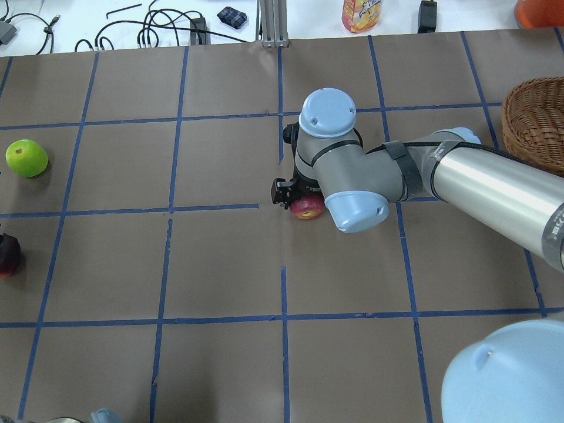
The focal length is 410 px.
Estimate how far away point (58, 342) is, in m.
0.792
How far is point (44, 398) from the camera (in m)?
0.749
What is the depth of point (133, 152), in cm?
96.1
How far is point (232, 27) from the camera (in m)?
1.214
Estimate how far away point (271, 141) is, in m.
0.951
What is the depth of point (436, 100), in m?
0.975
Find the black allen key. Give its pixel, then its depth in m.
(133, 6), 1.285 m
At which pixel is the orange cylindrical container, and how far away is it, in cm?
(529, 13), 110.5 cm
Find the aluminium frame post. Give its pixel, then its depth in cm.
(274, 13), 97.6 cm
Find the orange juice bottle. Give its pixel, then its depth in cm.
(357, 16), 116.2 cm
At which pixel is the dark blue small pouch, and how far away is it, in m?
(234, 19), 1.208 m
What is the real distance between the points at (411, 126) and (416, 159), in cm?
44.2
